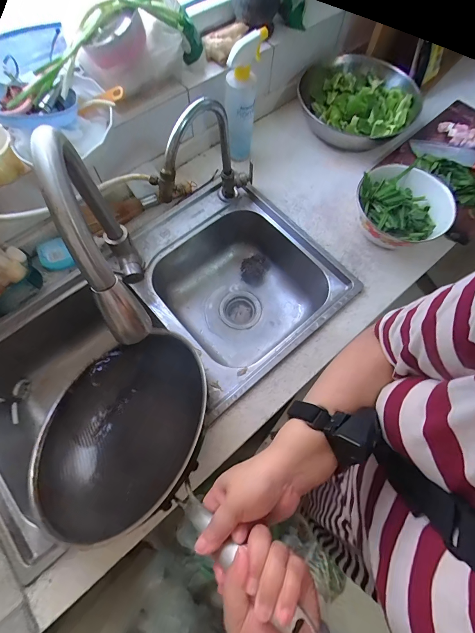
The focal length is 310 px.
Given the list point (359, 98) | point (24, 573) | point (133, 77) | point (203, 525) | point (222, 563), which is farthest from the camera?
point (359, 98)

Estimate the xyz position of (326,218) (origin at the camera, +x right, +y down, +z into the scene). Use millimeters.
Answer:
(213, -234, 753)

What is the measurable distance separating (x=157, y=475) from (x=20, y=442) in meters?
0.307

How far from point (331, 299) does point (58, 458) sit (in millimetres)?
586

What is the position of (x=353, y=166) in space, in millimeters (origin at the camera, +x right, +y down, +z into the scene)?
(333, -429, 899)

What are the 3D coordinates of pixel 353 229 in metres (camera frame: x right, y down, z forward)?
(0.275, -0.207, 0.743)

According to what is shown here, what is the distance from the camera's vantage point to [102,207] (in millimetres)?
501

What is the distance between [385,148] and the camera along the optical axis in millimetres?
821

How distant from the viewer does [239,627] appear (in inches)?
10.45

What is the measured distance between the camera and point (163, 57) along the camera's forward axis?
2.082ft

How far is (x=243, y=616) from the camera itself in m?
0.267

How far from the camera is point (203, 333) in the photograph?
31.48 inches

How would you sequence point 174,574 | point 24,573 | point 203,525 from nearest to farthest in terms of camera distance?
point 203,525 < point 24,573 < point 174,574

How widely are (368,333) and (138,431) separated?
447mm

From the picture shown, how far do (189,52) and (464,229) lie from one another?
71.9 centimetres

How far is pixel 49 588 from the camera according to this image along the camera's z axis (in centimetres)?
47.6

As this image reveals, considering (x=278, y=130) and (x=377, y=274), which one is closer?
(x=377, y=274)

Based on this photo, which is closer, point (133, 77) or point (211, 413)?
point (211, 413)

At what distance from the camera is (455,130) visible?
820 millimetres

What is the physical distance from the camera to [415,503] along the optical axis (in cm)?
32.2

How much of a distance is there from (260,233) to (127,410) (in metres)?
0.514

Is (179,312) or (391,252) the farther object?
(179,312)

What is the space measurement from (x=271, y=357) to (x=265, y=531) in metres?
0.333
